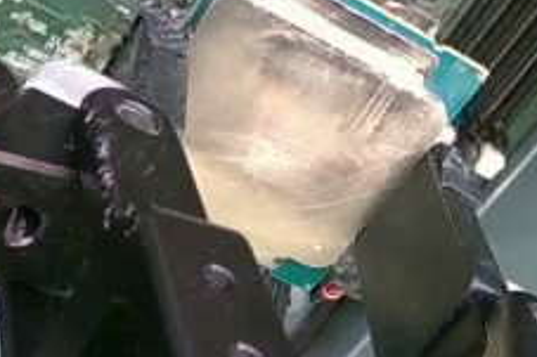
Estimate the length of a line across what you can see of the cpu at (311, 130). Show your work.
Actual size ≈ 3.8 cm
Edges: (188, 61), (396, 178)
Size in pixels = sqrt((396 - 188)^2 + (178 - 61)^2) = 239 px
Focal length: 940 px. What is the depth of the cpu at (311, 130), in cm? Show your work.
Distance = focal length * actual size / size in pixels = 940 * 3.8 / 239 = 14.9 cm
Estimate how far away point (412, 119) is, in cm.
14.5
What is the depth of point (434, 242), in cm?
13.7
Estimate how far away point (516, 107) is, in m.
0.314
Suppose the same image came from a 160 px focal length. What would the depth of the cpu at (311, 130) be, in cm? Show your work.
Distance = focal length * actual size / size in pixels = 160 * 3.8 / 239 = 2.5 cm
